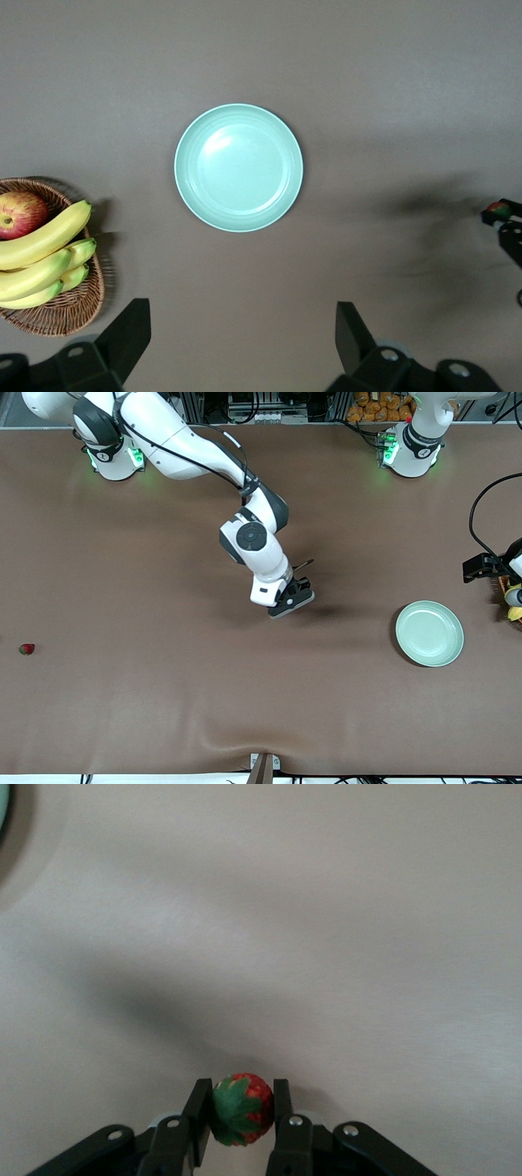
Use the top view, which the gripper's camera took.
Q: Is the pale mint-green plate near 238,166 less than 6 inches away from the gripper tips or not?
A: no
